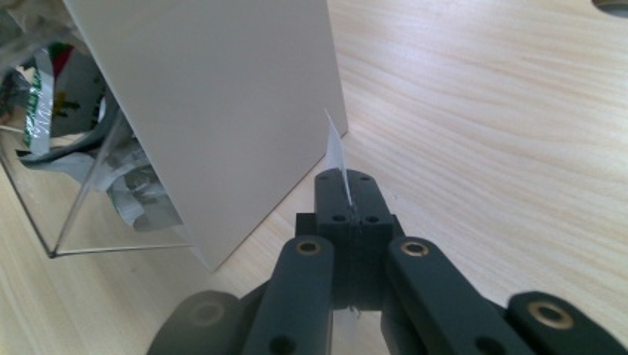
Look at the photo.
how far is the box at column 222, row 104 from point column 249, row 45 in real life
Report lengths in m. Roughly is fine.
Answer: 0.03 m
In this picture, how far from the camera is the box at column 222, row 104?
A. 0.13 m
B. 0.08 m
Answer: A.
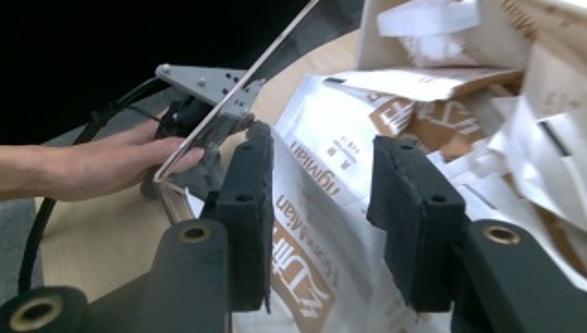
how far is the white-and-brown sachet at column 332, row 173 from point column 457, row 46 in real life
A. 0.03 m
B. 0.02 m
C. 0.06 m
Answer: C.
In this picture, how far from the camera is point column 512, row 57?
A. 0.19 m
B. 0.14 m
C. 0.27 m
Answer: B.
